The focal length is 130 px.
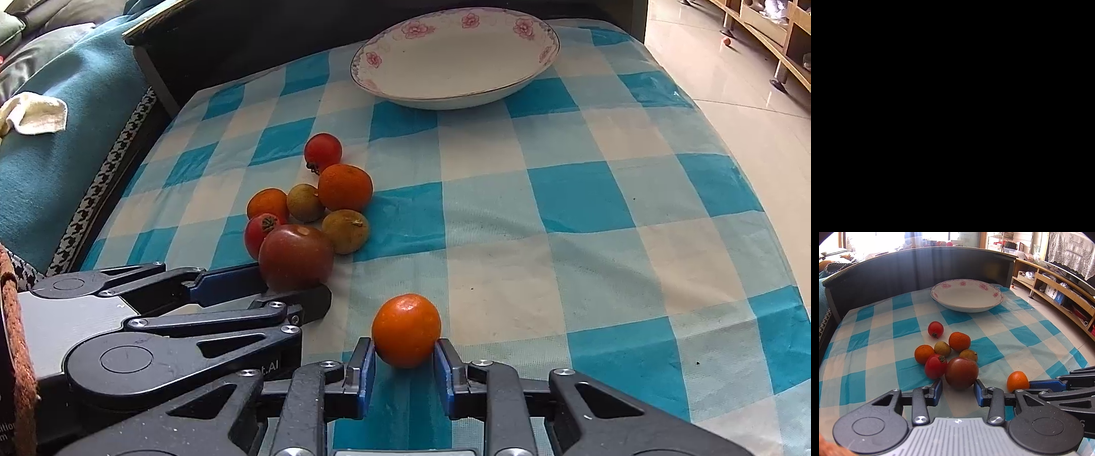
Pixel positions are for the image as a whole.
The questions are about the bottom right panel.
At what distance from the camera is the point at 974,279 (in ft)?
1.14

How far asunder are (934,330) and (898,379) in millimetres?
101

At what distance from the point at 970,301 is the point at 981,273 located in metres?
0.15

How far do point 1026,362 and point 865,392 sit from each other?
10.22 inches

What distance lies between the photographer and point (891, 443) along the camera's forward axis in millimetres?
39

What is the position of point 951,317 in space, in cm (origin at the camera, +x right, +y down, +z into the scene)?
(-1.4, -7.3, 27.1)

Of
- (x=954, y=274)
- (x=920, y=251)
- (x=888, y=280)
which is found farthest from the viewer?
(x=954, y=274)

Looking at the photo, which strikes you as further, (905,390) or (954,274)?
(954,274)

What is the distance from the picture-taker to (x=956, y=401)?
15.2 centimetres

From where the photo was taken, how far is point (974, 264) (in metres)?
0.33

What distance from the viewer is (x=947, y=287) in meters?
0.34

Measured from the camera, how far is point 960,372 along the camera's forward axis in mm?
133

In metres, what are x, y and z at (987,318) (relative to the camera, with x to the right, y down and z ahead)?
(0.066, -0.073, 0.272)

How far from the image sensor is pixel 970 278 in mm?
369

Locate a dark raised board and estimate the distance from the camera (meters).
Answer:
(922, 271), 0.298 meters

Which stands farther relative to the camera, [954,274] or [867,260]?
[954,274]

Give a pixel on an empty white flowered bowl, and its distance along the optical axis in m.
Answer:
(967, 296), 0.327 m

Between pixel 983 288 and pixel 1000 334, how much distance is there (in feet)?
0.61

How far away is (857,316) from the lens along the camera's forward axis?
0.26 meters

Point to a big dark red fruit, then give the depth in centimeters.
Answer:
(961,373), 13.3 centimeters
